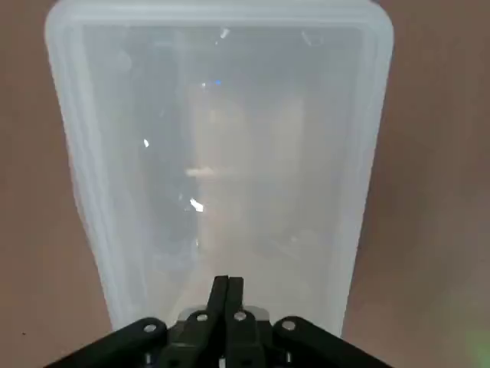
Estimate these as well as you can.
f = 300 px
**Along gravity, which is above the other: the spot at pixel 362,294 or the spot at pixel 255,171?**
the spot at pixel 255,171

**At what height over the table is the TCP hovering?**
14.0 centimeters

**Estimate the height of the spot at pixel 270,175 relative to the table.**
2.2 centimeters

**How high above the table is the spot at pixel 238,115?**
2.1 centimeters

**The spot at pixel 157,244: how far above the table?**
2.5 centimeters

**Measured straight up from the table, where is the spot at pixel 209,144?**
2.1 centimeters

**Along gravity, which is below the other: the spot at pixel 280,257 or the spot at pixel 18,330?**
the spot at pixel 18,330

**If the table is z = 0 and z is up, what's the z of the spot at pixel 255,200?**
2.3 centimeters

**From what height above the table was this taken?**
26.1 centimeters

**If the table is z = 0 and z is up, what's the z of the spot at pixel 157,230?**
2.4 centimeters

